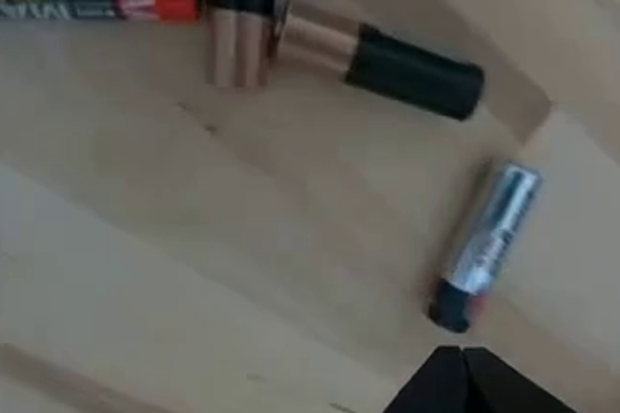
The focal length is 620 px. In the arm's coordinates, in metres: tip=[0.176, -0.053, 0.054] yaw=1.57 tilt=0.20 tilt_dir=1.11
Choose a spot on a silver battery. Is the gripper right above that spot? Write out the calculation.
Silver battery: pixel (476, 245)
Where the gripper would land: (400, 229)
Error right in the picture ≈ 0.020 m
Error up in the picture ≈ -0.004 m
Picture right, in the arm's axes = (cos(yaw), sin(yaw)) = (cos(1.57), sin(1.57)) = (0.001, 1.000)
Picture up, in the arm's axes = (-sin(yaw), cos(yaw)) = (-1.000, 0.001)
Move = error right * picture right + error up * picture up = 0.020 * (0.001, 1.000) + (-0.004) * (-1.000, 0.001) = (0.004, 0.020) m
Goal = tip + move = (0.176, -0.053) + (0.004, 0.020) = (0.180, -0.033) m
Distance to move = sqrt(0.004^2 + 0.020^2) = 0.02040 m
Lined up (within 0.02 m)? 0.02040 >= 0.02, so no
